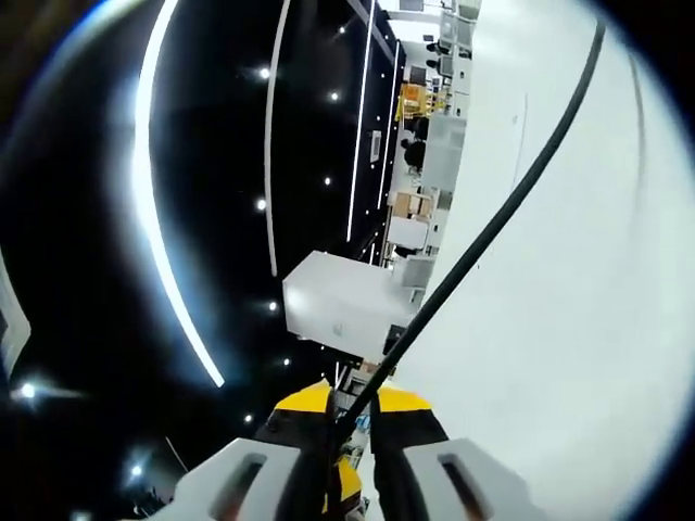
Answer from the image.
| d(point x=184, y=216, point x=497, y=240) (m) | 2.5 |
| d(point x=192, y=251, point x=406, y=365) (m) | 2.3 |
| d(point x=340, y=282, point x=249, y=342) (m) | 1.7 |
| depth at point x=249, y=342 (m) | 3.2 |
